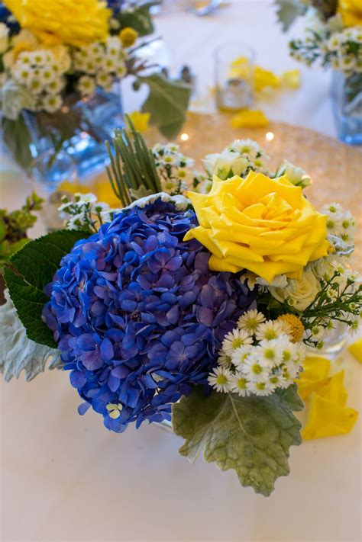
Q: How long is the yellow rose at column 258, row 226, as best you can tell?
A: Around 8.7cm.
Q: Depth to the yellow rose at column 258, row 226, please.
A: Around 56.1cm.
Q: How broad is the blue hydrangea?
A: Around 15.0cm.
